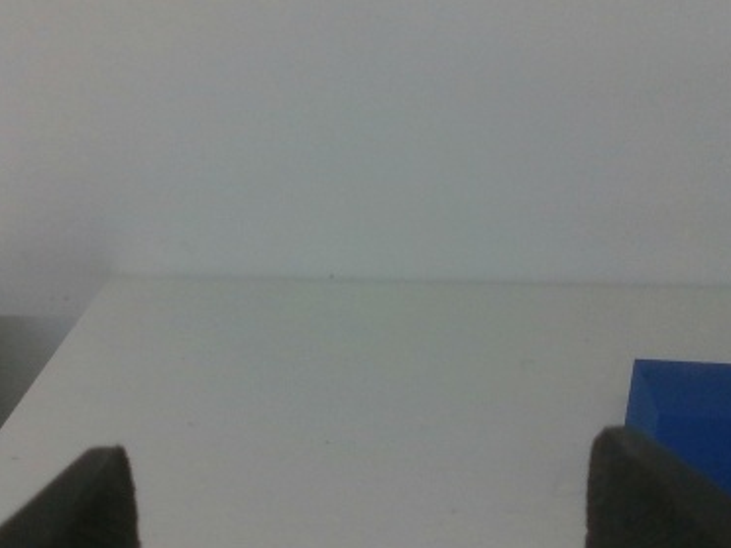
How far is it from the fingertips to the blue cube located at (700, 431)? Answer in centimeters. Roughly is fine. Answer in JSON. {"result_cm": 31}
